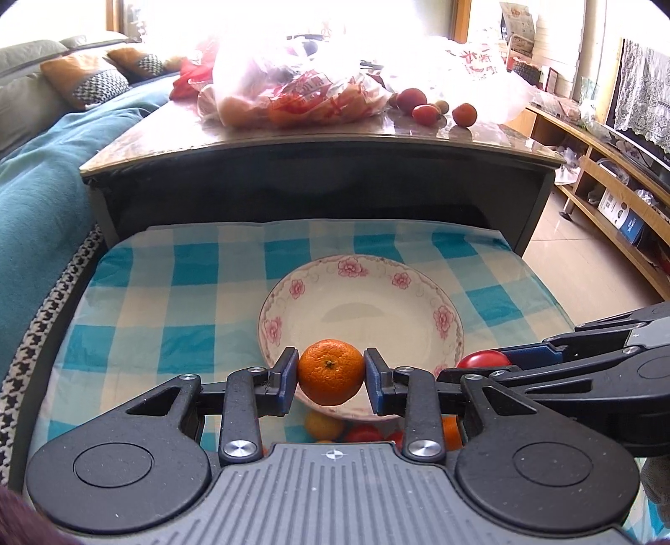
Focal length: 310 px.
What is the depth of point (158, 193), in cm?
30.3
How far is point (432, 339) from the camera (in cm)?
28.6
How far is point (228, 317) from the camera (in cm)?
30.6
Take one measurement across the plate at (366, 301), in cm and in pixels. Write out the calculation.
Real span: about 18.4 cm
Edges: (262, 307), (459, 318)
Apparent span = sqrt((459 - 262)^2 + (318 - 307)^2) = 197 px
